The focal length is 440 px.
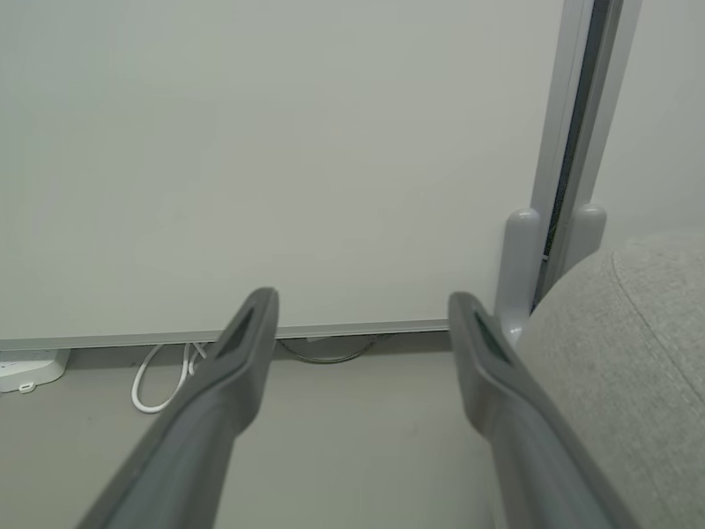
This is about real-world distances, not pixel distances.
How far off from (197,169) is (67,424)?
1.303 ft

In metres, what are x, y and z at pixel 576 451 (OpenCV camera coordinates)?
(0.035, 0.029, 0.065)

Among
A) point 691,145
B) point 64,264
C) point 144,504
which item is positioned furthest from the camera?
point 64,264

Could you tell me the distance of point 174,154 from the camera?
0.471 metres

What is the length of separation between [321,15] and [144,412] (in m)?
0.532

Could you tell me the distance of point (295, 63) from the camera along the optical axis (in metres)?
0.425

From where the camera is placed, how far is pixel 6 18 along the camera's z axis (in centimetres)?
40.2

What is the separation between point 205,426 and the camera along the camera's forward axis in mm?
72

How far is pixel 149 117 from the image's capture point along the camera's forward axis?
451 mm

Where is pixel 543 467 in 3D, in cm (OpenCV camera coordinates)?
(2.9, 3.1, 6.3)

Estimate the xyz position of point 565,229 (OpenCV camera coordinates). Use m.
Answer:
(0.263, -0.043, 0.524)

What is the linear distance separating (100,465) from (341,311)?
351mm

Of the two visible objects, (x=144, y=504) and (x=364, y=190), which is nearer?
(x=144, y=504)

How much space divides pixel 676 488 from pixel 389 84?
398 millimetres

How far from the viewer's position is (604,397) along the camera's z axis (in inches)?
7.51

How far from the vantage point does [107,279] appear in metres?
0.556

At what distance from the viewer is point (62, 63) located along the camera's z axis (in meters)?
0.424

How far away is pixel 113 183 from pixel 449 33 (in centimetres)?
38.9

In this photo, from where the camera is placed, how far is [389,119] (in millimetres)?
452

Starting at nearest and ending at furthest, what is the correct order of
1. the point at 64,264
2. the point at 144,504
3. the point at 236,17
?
the point at 144,504, the point at 236,17, the point at 64,264

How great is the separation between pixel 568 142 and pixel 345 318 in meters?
0.347

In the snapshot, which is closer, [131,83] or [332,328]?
[131,83]

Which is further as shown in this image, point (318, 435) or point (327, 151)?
point (318, 435)
